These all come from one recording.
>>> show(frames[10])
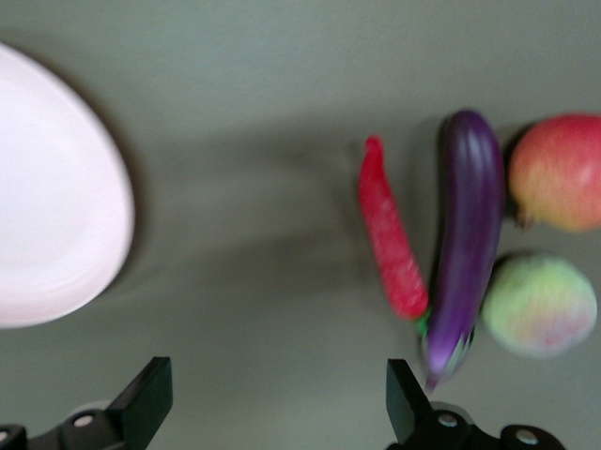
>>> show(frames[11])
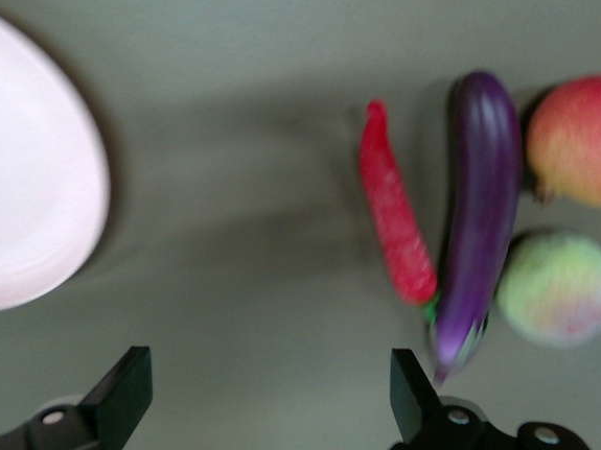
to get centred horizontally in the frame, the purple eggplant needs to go left.
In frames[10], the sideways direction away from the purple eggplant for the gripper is left.
